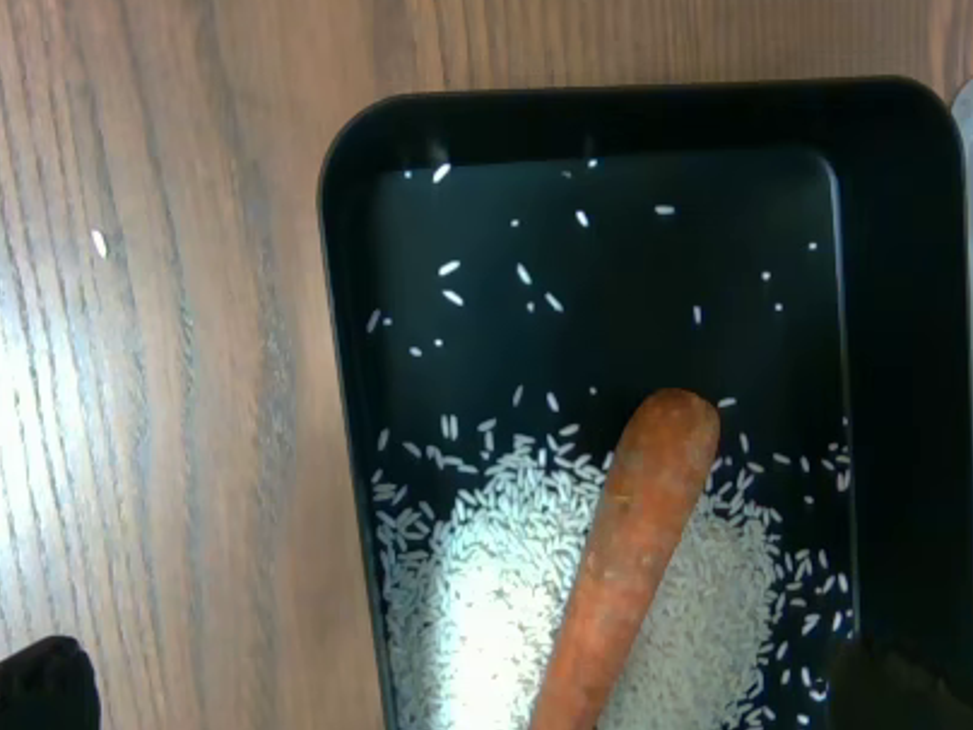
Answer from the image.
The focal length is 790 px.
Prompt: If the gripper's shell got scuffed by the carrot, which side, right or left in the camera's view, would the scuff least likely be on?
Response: left

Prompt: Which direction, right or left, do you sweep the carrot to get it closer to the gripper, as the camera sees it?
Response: left

